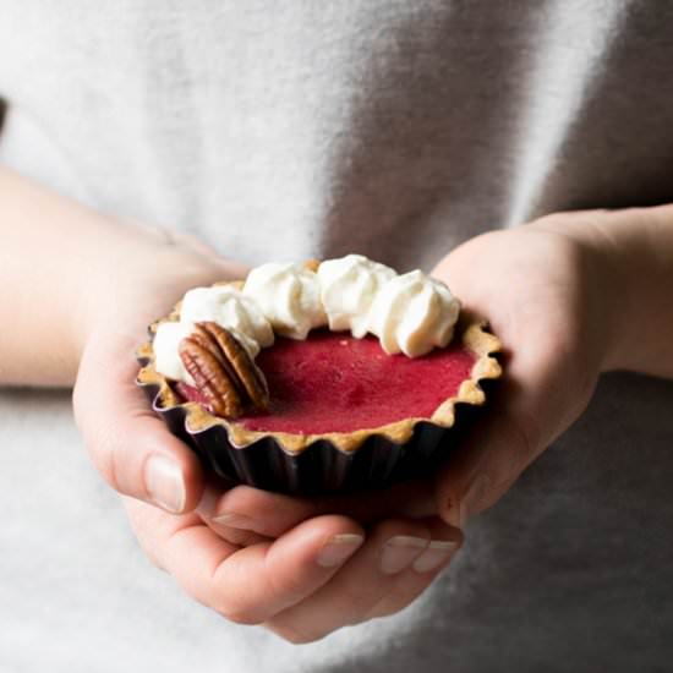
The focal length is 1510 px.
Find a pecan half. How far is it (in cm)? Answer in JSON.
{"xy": [224, 371], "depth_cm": 41.1}
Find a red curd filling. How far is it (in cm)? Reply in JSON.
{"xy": [350, 384], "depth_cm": 42.9}
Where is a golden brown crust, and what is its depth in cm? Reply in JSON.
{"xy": [340, 439], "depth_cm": 39.7}
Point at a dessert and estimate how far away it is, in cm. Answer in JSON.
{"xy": [317, 375], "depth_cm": 43.5}
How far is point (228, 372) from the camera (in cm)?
41.2
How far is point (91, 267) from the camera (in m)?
0.506
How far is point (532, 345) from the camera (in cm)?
43.6
